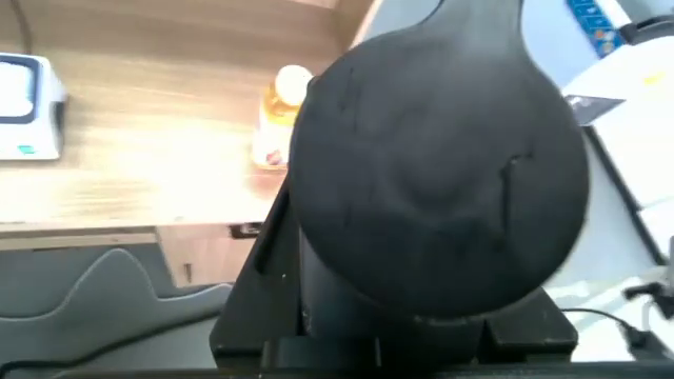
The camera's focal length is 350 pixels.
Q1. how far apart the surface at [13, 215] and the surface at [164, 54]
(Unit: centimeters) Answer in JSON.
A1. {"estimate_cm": 27.3}

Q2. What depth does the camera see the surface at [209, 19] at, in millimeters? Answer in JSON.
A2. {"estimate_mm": 540}

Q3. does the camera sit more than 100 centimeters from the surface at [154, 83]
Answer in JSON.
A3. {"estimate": false}

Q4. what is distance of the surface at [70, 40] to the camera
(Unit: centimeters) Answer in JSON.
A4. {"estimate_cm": 44.1}

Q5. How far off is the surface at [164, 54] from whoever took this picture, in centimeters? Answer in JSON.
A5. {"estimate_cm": 48.6}

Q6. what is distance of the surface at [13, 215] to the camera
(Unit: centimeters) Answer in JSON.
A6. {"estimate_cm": 35.1}

